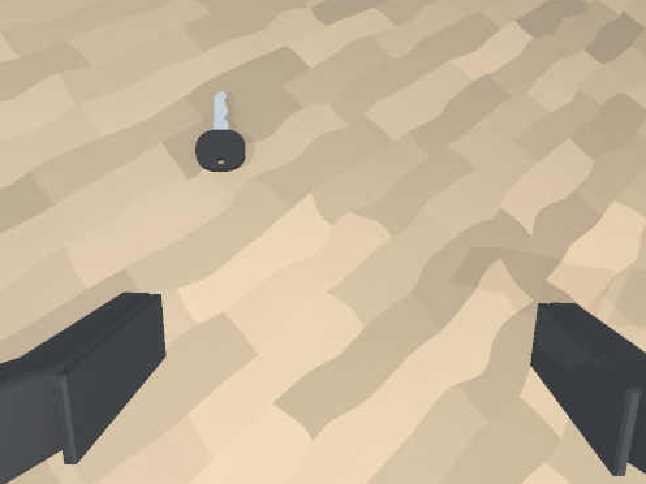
| more remote of the spot at pixel (210, 20) and the spot at pixel (24, 159) | spot at pixel (210, 20) |
| more remote of the spot at pixel (521, 59) and the key at (220, 142) | spot at pixel (521, 59) |
| more remote of the spot at pixel (330, 68) and the spot at pixel (377, 223) | spot at pixel (330, 68) |
| more remote of the spot at pixel (436, 100) and the spot at pixel (160, 470) | spot at pixel (436, 100) |
| straight-line distance the key at (220, 142) to the spot at pixel (24, 159) (inches) | 3.6 |
